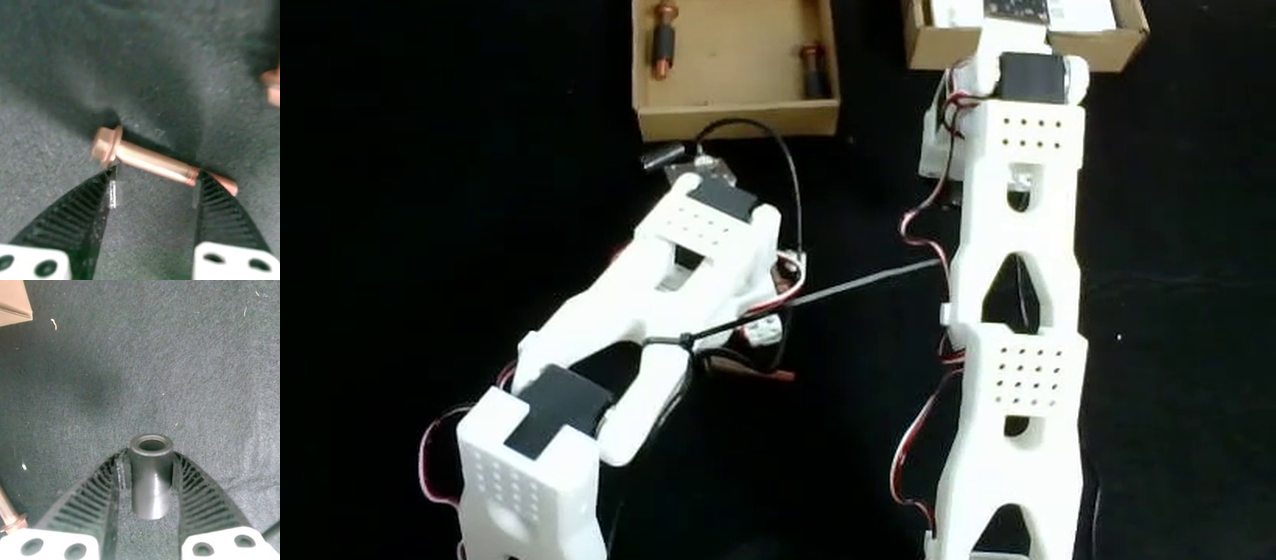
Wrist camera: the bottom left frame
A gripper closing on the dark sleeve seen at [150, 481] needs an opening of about 1.9 centimeters.
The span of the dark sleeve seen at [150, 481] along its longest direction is 4.1 centimeters.
